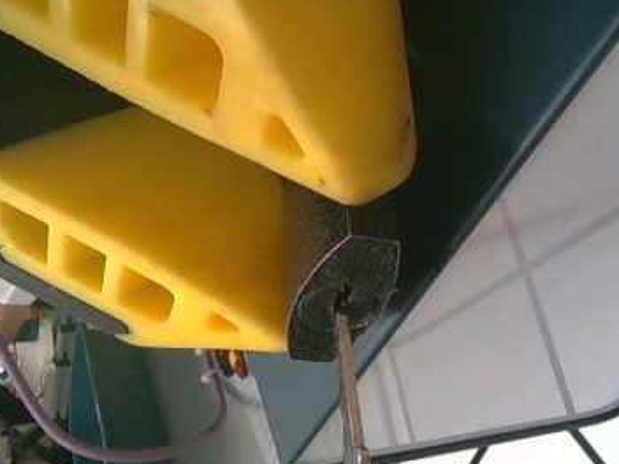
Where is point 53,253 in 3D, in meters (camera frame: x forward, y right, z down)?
(0.122, -0.044, 0.004)

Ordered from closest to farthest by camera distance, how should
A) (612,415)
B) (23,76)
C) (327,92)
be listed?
(327,92) < (23,76) < (612,415)

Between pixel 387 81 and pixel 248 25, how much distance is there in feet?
0.07

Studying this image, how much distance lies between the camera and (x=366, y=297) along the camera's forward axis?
103 millimetres

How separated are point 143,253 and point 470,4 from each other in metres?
0.07

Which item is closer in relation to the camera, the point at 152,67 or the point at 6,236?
the point at 152,67

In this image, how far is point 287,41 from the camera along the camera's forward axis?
0.269ft

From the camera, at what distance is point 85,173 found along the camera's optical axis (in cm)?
12.5

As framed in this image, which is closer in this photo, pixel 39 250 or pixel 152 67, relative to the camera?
pixel 152 67

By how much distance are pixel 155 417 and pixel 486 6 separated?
0.66 m

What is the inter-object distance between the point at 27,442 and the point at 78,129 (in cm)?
390.5

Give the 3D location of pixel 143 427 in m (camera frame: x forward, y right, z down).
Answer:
(0.681, -0.162, 0.193)

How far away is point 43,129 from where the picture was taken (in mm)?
130

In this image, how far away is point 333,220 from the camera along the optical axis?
9.6 cm

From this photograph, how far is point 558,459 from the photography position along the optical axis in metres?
0.24

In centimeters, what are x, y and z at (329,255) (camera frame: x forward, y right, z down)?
(9.5, 0.3, 0.3)

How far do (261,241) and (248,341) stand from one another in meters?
0.02

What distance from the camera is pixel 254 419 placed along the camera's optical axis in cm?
50.5

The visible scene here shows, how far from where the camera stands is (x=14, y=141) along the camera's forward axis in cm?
12.6

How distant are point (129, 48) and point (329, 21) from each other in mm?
25

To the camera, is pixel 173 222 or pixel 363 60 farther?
pixel 173 222

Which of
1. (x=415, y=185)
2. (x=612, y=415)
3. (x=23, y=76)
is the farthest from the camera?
(x=612, y=415)

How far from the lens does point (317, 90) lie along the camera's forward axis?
8.5 cm
